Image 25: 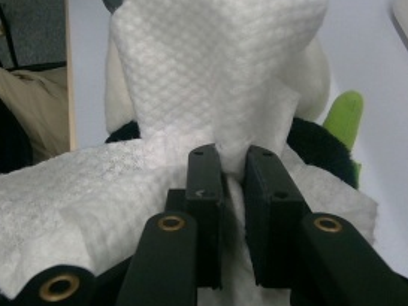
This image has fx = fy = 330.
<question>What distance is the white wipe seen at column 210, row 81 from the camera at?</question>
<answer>The distance between the lens and the white wipe seen at column 210, row 81 is 4.3 inches.</answer>
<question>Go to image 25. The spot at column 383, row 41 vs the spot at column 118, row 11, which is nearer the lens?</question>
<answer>Between the spot at column 383, row 41 and the spot at column 118, row 11, the one closer to the camera is the spot at column 118, row 11.</answer>
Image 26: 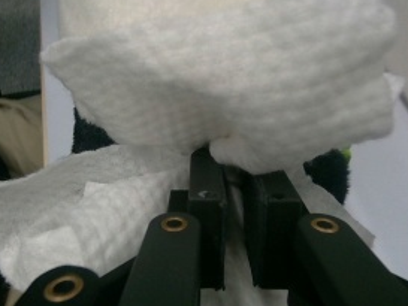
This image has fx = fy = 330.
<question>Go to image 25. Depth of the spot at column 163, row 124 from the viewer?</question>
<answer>Relative to the camera, the spot at column 163, row 124 sits at a depth of 5.0 inches.</answer>
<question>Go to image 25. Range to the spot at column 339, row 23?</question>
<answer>Seen from the camera, the spot at column 339, row 23 lies at a depth of 12.9 inches.</answer>
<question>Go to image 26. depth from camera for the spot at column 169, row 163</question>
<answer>From the lens, the spot at column 169, row 163 is about 4.7 inches away.</answer>
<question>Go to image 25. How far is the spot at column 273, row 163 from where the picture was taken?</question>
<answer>The distance from the camera to the spot at column 273, row 163 is 3.7 inches.</answer>
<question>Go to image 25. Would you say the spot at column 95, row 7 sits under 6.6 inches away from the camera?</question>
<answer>nope</answer>
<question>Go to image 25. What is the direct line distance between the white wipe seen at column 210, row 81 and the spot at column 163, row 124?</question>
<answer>Taking depth into account, the white wipe seen at column 210, row 81 and the spot at column 163, row 124 are 1.1 inches apart.</answer>
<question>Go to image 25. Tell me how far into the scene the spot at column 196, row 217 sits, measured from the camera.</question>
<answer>Along the camera's viewing axis, the spot at column 196, row 217 is 3.0 inches out.</answer>
